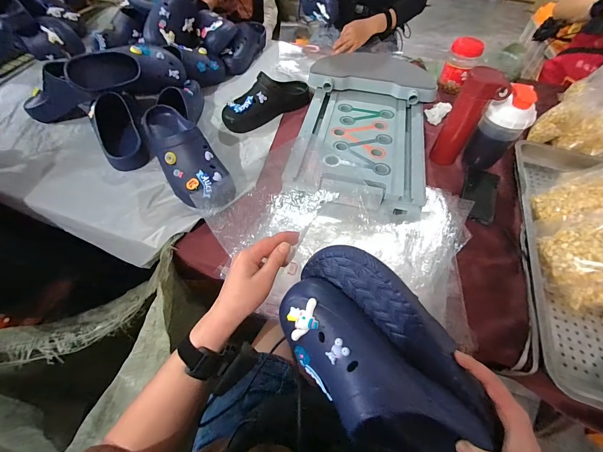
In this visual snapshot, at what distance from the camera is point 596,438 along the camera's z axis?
3.332 feet

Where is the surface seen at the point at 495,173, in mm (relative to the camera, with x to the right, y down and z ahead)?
(495, -135, 732)

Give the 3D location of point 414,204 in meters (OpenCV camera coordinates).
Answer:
(0.232, -0.045, 0.591)

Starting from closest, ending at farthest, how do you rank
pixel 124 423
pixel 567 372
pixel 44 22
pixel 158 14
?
pixel 124 423 → pixel 567 372 → pixel 158 14 → pixel 44 22

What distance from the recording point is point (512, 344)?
48.1 cm

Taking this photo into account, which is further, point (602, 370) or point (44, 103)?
point (44, 103)

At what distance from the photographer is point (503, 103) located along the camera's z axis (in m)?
0.604

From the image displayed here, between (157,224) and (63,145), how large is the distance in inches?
15.42

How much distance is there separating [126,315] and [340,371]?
0.566m

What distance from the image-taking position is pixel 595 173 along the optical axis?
0.565m

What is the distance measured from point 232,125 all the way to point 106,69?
34.4cm

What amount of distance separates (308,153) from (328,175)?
0.078m

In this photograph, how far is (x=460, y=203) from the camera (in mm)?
637

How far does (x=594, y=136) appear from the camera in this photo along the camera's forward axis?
29.01 inches

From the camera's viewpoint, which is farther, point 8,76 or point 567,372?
point 8,76

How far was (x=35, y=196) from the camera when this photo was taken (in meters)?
0.673

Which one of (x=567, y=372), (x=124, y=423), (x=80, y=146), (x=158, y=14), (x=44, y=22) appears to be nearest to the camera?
(x=124, y=423)

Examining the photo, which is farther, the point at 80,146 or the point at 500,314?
the point at 80,146

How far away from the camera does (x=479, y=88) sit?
1.936ft

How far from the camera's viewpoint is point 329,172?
61.9 centimetres

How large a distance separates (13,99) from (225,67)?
608 millimetres

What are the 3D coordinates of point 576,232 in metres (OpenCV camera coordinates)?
(0.500, 0.011, 0.521)

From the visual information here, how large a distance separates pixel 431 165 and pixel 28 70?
51.12 inches
